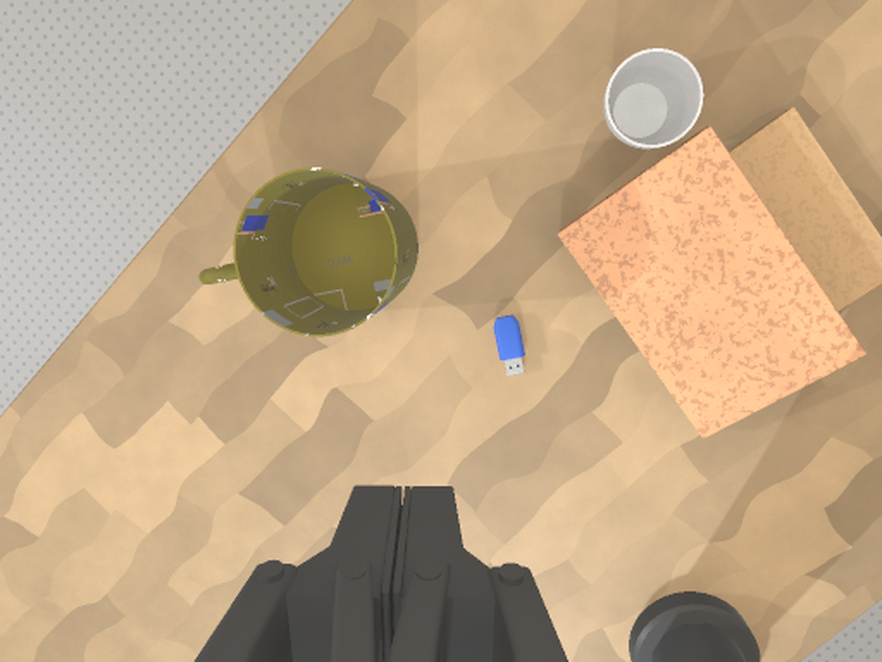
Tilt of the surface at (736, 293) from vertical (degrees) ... 78
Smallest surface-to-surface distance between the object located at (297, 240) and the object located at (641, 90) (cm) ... 14.0
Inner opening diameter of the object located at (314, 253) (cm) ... 9.3
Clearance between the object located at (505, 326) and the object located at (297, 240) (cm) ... 6.7
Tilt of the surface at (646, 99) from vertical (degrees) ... 90
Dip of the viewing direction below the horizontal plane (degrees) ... 79
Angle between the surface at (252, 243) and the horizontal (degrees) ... 89
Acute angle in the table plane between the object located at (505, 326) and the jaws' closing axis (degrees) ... 78
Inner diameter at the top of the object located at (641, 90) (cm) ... 5.4
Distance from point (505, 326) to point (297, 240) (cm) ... 16.1
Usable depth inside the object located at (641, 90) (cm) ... 4.3
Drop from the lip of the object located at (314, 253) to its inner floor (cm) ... 9.6
